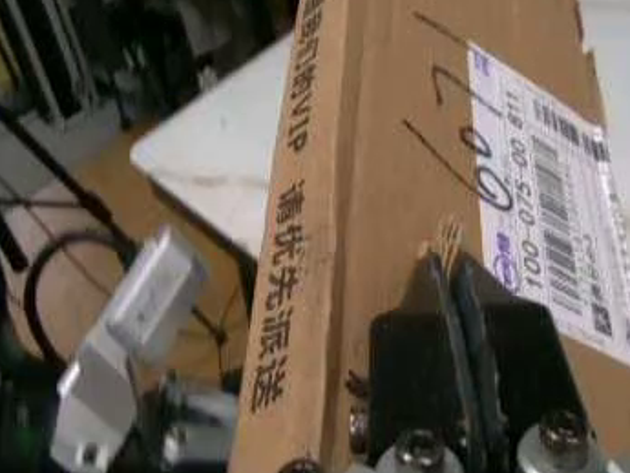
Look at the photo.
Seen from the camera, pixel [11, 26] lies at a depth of 283.1 cm.
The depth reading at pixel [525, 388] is 9.8 cm.
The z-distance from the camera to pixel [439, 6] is 19.7 cm.
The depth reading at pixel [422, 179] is 16.2 cm.
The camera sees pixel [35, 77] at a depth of 289.2 cm.
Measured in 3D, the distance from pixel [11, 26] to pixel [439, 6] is 303.7 cm.
